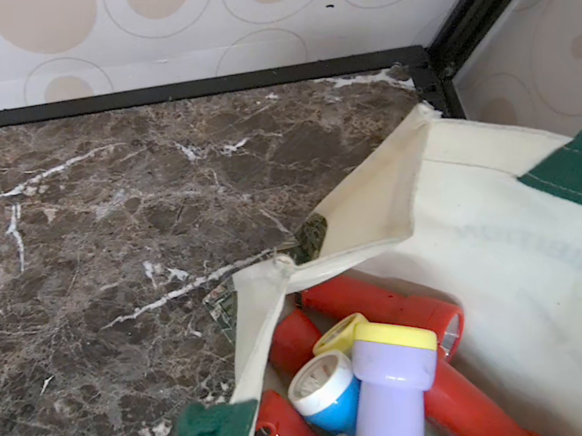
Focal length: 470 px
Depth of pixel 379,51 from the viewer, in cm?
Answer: 59.6
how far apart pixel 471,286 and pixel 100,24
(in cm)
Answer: 38.3
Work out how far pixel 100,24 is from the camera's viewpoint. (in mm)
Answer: 441
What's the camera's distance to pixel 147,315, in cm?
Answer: 41.1
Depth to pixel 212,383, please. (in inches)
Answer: 15.9
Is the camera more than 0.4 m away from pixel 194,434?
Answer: no
